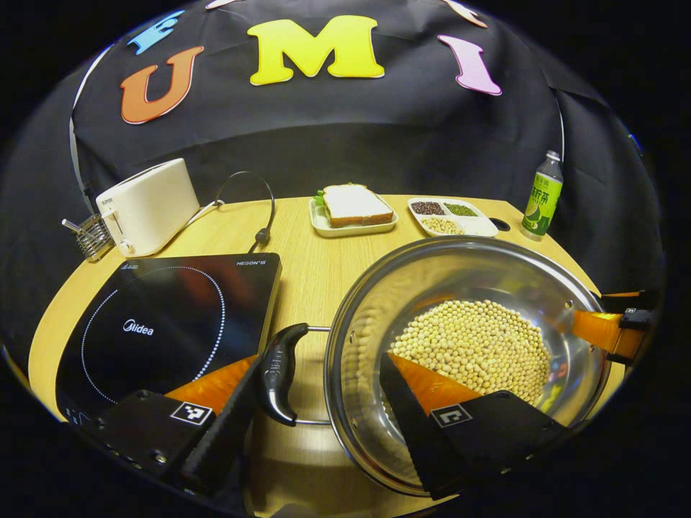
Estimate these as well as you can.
Of pixel (358, 257) and the induction cooktop at (161, 324), the more remote from the camera is pixel (358, 257).
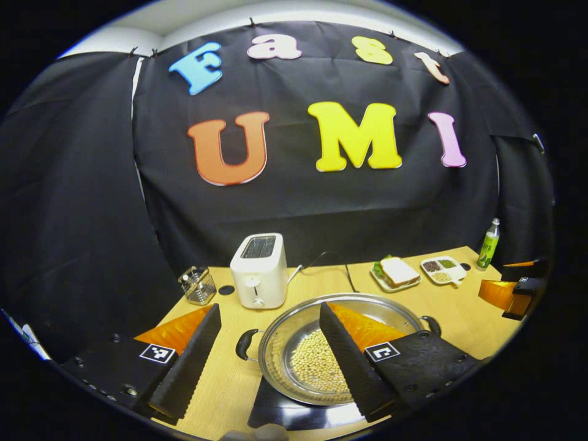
Of the white toaster at (258, 271) and pixel (198, 218), the more remote from the camera is pixel (198, 218).
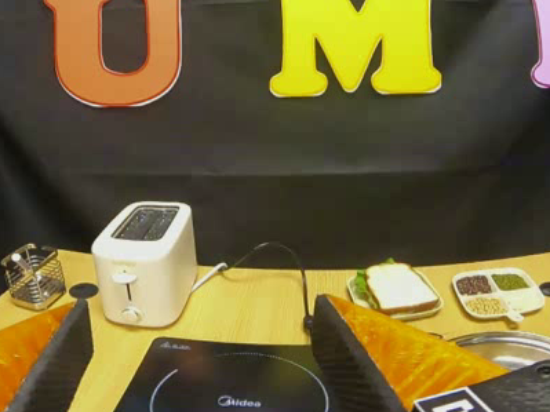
Of pixel (407, 298) and the white toaster at (144, 261), the more remote from the camera is pixel (407, 298).
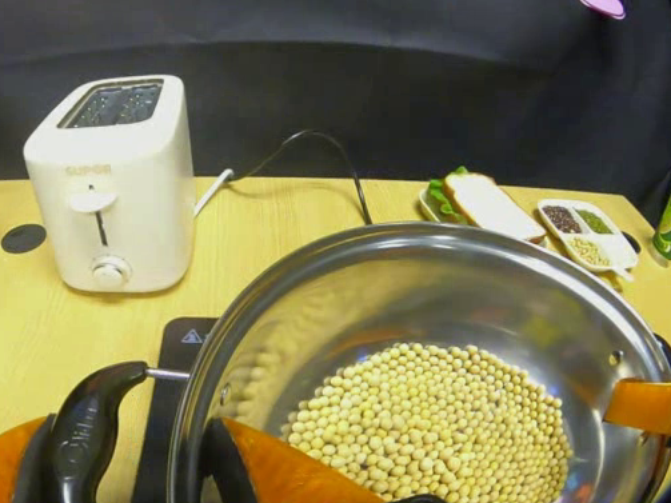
Of the white toaster at (114, 176) and pixel (71, 291), the more remote from the camera is pixel (71, 291).
